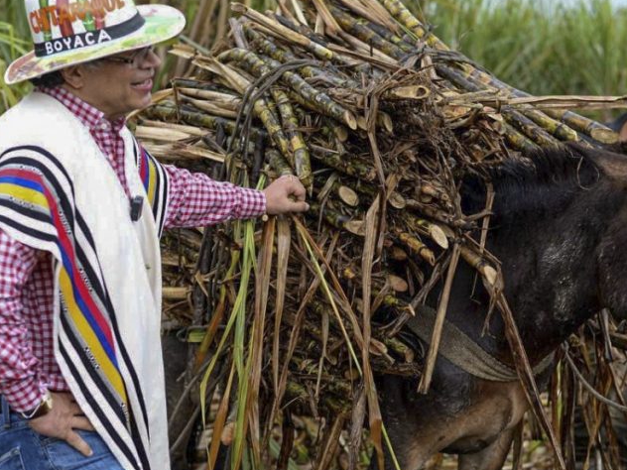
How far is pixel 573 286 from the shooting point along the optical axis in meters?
3.30

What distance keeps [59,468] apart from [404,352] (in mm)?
1280

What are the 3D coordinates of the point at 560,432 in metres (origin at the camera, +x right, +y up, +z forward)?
(0.99, -0.79, 4.11)

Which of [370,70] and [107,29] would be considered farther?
[370,70]

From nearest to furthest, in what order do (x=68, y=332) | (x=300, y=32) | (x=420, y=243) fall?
(x=68, y=332) → (x=420, y=243) → (x=300, y=32)

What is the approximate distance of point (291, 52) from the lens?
3.91 meters

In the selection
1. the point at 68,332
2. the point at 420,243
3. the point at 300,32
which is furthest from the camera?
the point at 300,32

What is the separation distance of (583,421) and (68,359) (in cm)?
286

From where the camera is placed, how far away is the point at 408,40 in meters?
4.05

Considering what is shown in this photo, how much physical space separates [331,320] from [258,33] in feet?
4.22

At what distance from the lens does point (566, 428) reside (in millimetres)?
4076

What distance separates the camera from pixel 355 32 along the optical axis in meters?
4.10

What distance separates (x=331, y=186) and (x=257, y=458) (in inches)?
37.1

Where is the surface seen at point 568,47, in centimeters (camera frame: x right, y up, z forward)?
(259, 191, 1045)

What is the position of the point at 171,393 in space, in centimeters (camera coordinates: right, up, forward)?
(-58, -64, 414)

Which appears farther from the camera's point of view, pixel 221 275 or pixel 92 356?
pixel 221 275

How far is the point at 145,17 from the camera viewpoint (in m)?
2.79

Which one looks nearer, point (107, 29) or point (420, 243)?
point (107, 29)

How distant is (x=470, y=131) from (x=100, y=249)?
1436mm

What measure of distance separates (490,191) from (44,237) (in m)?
1.61

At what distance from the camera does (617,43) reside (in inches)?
388

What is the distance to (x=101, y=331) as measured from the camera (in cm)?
254

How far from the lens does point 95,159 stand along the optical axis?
2563mm
